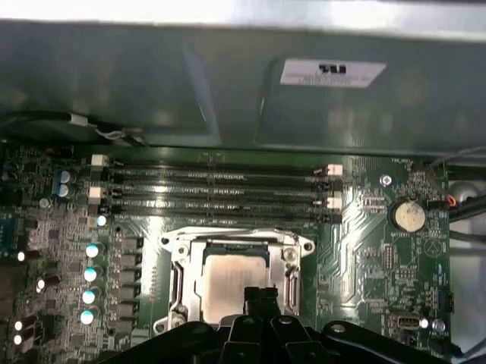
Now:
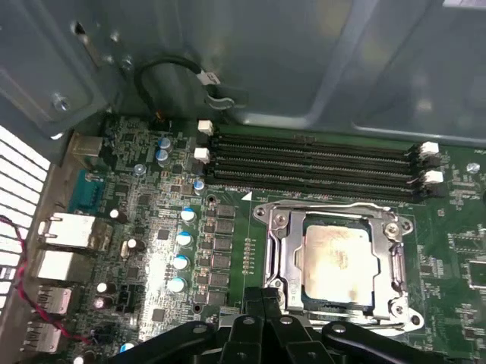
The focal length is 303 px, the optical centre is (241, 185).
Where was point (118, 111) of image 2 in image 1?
[17, 138]
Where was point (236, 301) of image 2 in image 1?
[145, 324]
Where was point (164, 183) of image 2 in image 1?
[71, 215]
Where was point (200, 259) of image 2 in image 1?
[110, 289]
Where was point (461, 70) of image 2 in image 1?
[340, 118]
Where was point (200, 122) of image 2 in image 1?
[93, 157]
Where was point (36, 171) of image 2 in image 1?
out of view
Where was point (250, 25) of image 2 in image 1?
[92, 91]
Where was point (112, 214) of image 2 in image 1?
[19, 258]
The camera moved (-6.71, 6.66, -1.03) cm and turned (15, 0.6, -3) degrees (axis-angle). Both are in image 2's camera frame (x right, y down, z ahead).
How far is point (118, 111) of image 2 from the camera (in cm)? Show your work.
In image 1: (17, 138)
Lens distortion: small
Corrected for the turn = (17, 138) rotated by (-15, -0.6, 3) degrees = (15, 206)
Disparity in x = 15 - 118 = -103 px
Pixels from centre = 15 - 241 = -226 px
Depth = (focal length · move right - pixels from centre · move ahead) / disparity = (303 · (-6.71) - (-226) · (-1.03)) / (-103) = (-2033.13 - 232.78) / (-103) = -2265.91 / (-103) = 22.0 cm
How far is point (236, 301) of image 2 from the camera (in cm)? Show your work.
In image 1: (145, 324)
Lens distortion: small
Corrected for the turn = (145, 324) rotated by (-15, -0.6, 3) degrees = (113, 430)
Disparity in y = 430 - 301 = 129 px
Pixels from centre = 430 - 185 = 245 px
Depth = (focal length · move down - pixels from centre · move ahead) / disparity = (303 · 6.66 - 245 · (-1.03)) / 129 = (2017.98 - (-252.35)) / 129 = 2270.33 / 129 = 17.6 cm
